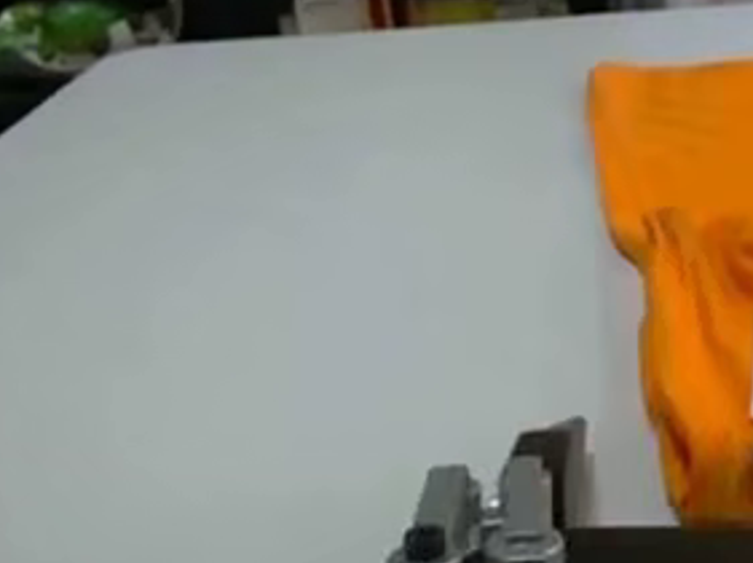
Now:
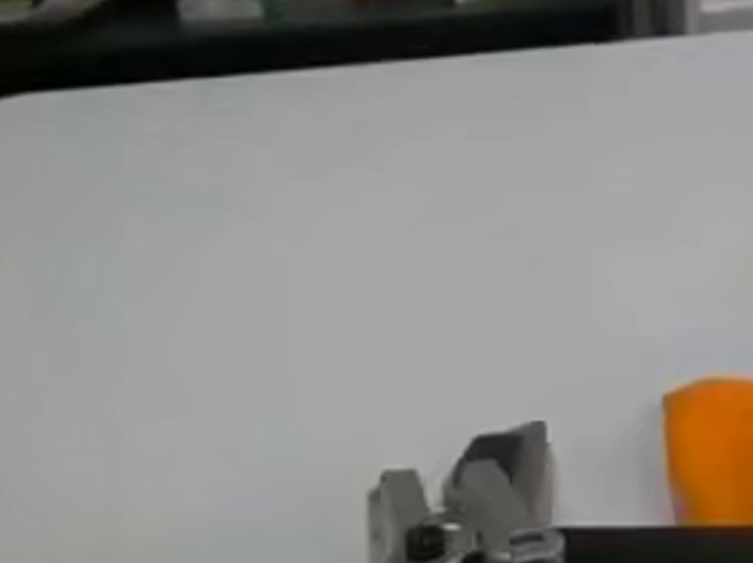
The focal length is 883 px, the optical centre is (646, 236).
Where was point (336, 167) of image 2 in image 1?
[376, 80]
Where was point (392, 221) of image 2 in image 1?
[414, 102]
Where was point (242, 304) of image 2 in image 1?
[317, 138]
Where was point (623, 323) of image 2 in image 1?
[558, 141]
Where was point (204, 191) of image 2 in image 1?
[287, 92]
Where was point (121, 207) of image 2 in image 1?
[232, 100]
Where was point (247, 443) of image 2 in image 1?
[325, 188]
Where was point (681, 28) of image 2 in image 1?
hidden
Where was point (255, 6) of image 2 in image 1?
hidden
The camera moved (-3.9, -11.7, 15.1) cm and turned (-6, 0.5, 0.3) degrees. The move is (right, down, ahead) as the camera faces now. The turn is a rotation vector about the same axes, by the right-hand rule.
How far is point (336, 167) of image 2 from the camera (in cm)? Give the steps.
Same point in image 1: (376, 80)
Lens distortion: small
Corrected for the turn = (376, 80) rotated by (6, -0.5, -0.3) degrees = (360, -17)
Disparity in y = -17 - 167 = -184 px
Pixels from centre = -17 - 236 = -253 px
Depth = (focal length · move down - pixels from centre · move ahead) / disparity = (883 · (-11.7) - (-253) · 15.1) / (-184) = (-10331.1 - (-3820.3)) / (-184) = -6510.8 / (-184) = 35.4 cm
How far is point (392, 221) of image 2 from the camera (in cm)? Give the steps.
Same point in image 1: (414, 102)
Lens distortion: small
Corrected for the turn = (414, 102) rotated by (6, -0.5, -0.3) degrees = (400, 6)
Disparity in y = 6 - 221 = -215 px
Pixels from centre = 6 - 236 = -230 px
Depth = (focal length · move down - pixels from centre · move ahead) / disparity = (883 · (-11.7) - (-230) · 15.1) / (-215) = (-10331.1 - (-3473)) / (-215) = -6858.1 / (-215) = 31.9 cm
